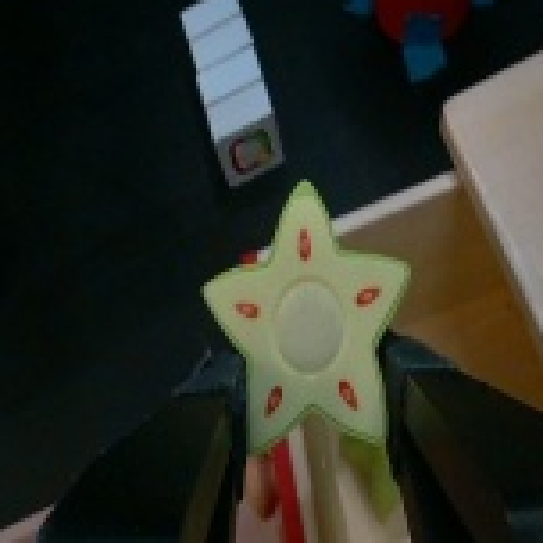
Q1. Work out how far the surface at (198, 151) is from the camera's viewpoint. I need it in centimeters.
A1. I'd estimate 36.6 centimeters.

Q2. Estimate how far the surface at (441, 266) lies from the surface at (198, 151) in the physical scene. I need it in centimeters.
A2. Just about 17.3 centimeters.

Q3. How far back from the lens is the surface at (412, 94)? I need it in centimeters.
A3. About 34.2 centimeters.

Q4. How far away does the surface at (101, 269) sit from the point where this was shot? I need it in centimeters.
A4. 34.8 centimeters, roughly.

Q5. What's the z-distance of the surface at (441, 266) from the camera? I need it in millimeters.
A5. 262 millimeters, roughly.

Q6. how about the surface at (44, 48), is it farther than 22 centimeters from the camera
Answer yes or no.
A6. yes

